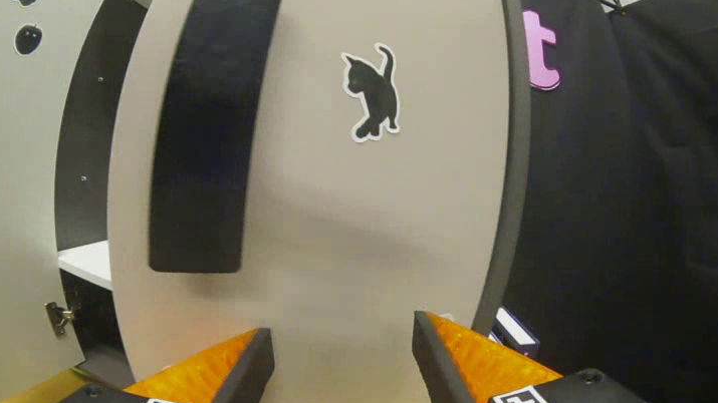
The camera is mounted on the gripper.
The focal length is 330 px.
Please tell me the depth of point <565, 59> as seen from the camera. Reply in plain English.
Point <565, 59> appears at a camera distance of 0.719 m.

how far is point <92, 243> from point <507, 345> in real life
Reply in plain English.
Straight-line distance, point <507, 345> to point <92, 243>: 0.667 m.

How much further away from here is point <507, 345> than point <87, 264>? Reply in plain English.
Along the optical axis, point <507, 345> lies beyond point <87, 264> by 0.108 m.

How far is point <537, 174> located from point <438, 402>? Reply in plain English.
distance from point <537, 174> to point <438, 402> is roughly 0.791 m

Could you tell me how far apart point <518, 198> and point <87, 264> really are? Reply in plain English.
The real-world distance between point <518, 198> and point <87, 264> is approximately 0.496 m.

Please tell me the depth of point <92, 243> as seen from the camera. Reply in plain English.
Point <92, 243> has a depth from the camera of 0.374 m.

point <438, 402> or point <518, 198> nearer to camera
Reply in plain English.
Of point <518, 198> and point <438, 402>, the one nearer the lens is point <438, 402>.

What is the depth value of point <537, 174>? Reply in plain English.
The camera is separated from point <537, 174> by 0.738 m.

